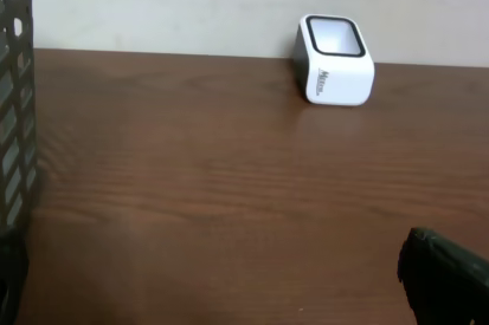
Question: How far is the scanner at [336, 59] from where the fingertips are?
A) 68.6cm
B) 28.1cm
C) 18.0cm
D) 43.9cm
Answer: D

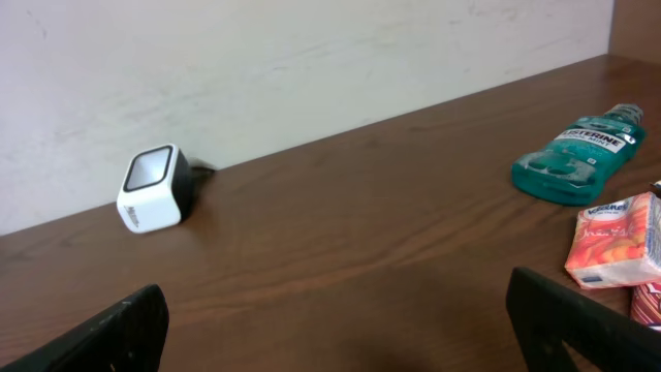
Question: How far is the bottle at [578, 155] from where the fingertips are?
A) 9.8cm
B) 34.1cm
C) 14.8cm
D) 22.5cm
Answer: B

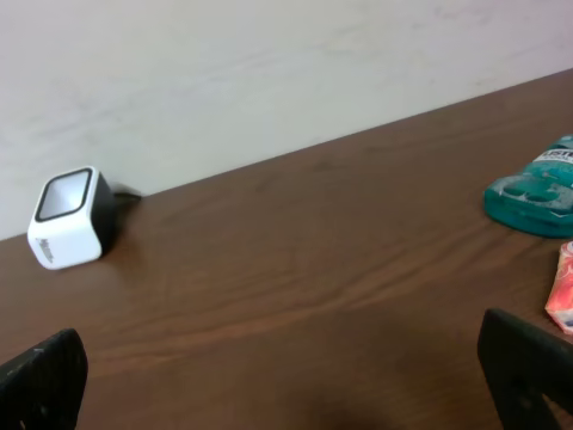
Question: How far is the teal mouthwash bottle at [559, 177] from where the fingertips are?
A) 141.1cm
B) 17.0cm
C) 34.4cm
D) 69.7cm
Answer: C

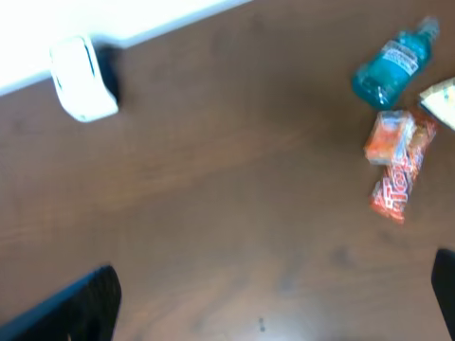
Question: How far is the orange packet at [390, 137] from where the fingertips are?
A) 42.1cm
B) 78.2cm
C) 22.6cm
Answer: A

